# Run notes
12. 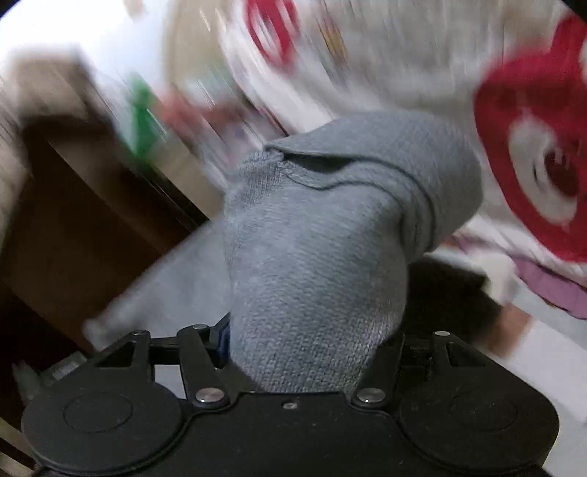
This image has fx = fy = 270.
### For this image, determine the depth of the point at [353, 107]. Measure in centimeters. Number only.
38.6

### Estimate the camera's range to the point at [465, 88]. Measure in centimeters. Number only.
18.9

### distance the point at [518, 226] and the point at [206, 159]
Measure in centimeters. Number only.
59.8

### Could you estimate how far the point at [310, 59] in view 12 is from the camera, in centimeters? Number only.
36.6

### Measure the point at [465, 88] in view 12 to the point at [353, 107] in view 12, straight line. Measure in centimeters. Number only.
22.1

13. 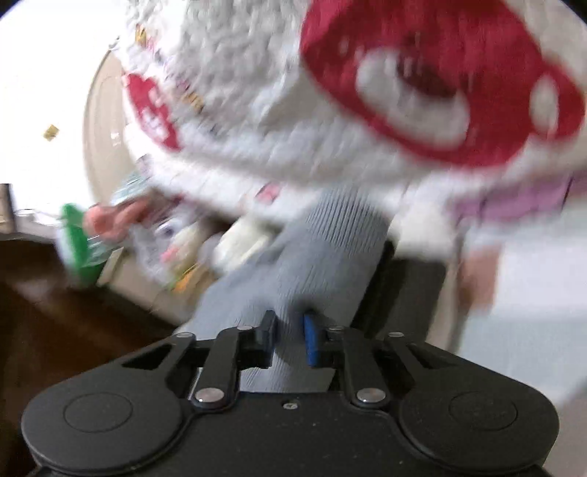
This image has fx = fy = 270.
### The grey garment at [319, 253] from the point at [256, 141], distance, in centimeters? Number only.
31.4

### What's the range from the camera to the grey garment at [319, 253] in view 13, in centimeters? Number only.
14.7

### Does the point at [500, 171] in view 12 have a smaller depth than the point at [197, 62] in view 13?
yes

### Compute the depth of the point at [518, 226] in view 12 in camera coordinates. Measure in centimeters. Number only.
25.0

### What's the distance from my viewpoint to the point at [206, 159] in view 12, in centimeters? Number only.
57.0

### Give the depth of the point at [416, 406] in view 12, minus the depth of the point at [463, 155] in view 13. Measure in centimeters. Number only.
-18.1

